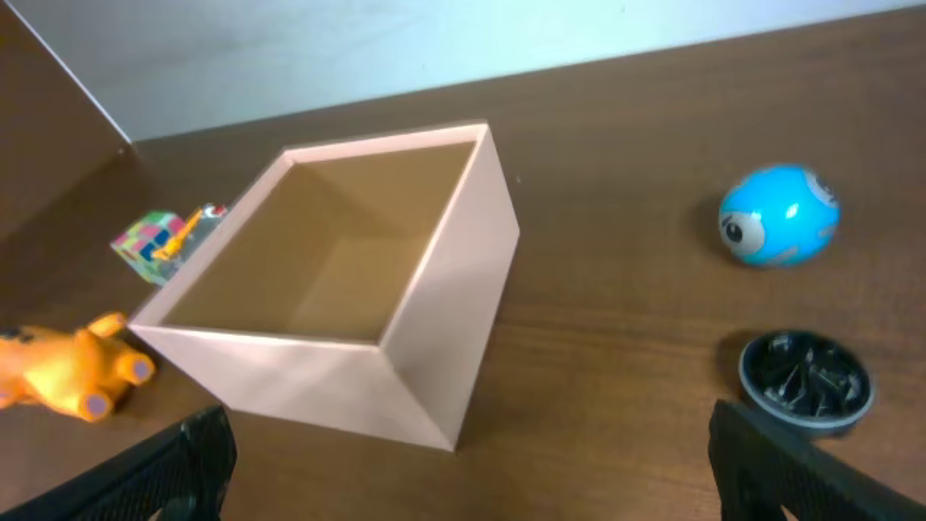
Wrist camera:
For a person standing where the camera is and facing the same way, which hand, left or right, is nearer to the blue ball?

Right.

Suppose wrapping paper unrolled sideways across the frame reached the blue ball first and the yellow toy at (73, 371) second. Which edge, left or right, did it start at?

Right.

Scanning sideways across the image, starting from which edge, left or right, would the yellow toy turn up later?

Right.

